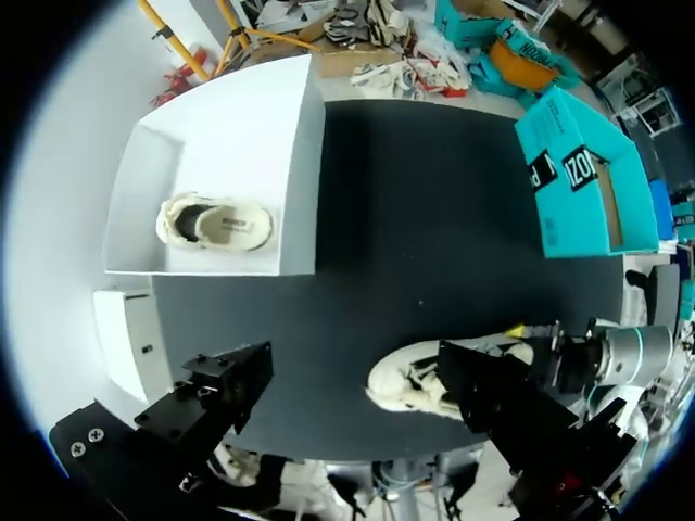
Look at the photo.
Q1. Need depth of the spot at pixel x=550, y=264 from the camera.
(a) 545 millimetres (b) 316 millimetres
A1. (b) 316 millimetres

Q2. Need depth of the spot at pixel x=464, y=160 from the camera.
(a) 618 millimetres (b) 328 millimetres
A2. (b) 328 millimetres

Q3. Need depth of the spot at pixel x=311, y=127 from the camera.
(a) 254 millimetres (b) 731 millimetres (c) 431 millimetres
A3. (a) 254 millimetres

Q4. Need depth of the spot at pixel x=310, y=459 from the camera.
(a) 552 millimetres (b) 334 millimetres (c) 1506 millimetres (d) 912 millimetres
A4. (b) 334 millimetres

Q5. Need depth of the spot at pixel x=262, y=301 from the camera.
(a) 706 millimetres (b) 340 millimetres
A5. (b) 340 millimetres

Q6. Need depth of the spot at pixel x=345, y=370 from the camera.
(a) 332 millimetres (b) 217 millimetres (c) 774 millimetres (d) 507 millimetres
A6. (a) 332 millimetres

